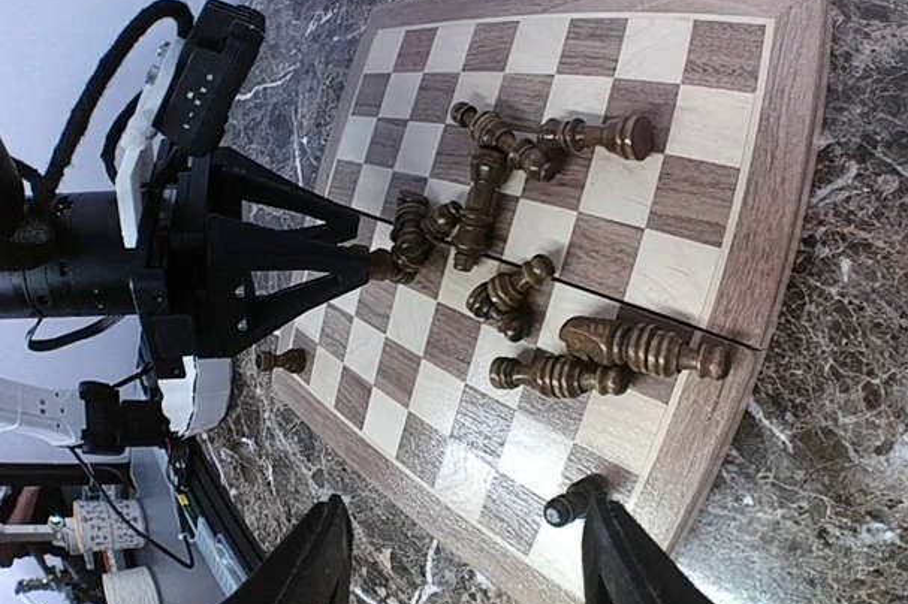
Q1. Test item: indicate whether the board located at (676, 239) is located left or right of the gripper.
A1. right

Q2. Give the along-axis distance from the fingertip plane to the board located at (676, 239). Use centimeters. No need to be exact. Leave out the unit.
A2. 10

